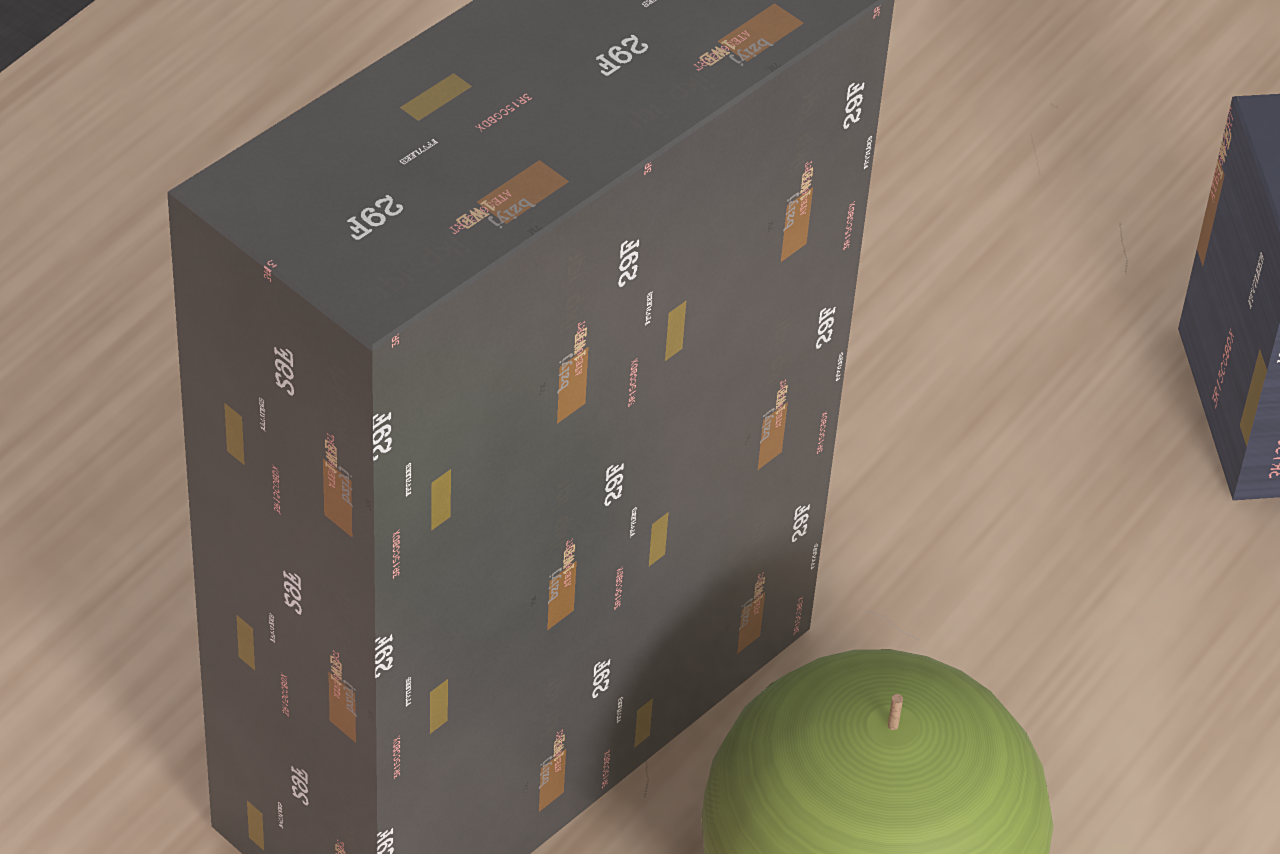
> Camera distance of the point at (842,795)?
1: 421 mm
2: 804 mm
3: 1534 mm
2: 804 mm
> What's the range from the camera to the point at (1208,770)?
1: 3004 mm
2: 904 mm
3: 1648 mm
2: 904 mm
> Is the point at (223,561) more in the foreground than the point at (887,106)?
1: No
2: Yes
2: Yes
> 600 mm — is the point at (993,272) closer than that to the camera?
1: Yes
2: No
2: No
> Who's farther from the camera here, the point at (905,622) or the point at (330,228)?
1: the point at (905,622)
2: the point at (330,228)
1: the point at (905,622)
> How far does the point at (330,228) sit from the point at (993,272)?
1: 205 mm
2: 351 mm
2: 351 mm
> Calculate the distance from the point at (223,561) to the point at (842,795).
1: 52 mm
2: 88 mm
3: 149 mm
3: 149 mm
